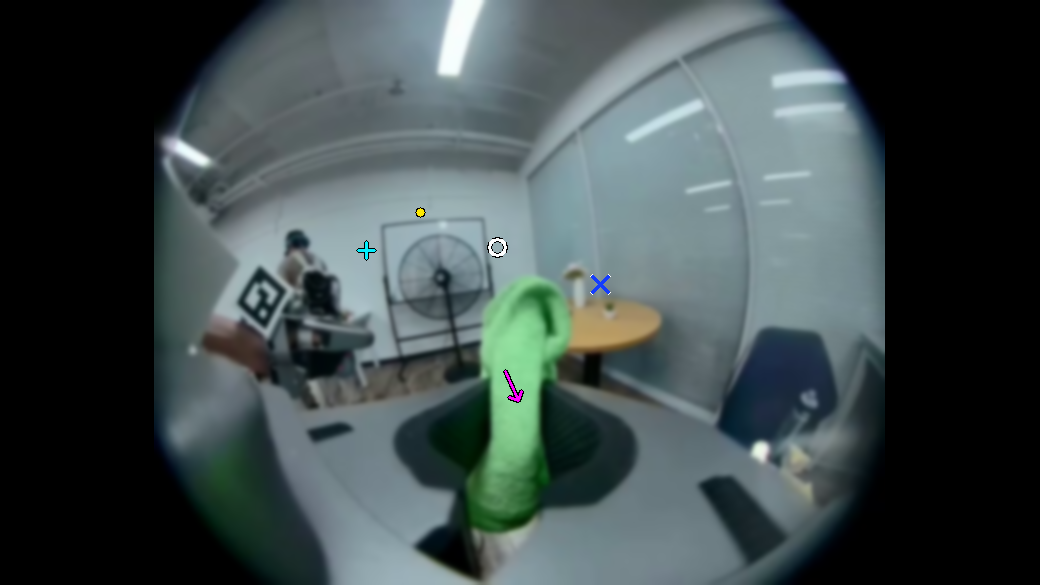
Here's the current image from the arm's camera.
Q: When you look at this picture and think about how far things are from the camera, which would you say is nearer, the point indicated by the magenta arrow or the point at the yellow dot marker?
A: The point indicated by the magenta arrow is closer.
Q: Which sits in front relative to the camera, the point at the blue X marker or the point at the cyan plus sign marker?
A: The point at the blue X marker is nearer.
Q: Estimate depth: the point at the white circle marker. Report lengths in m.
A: Close to 2.41 m.
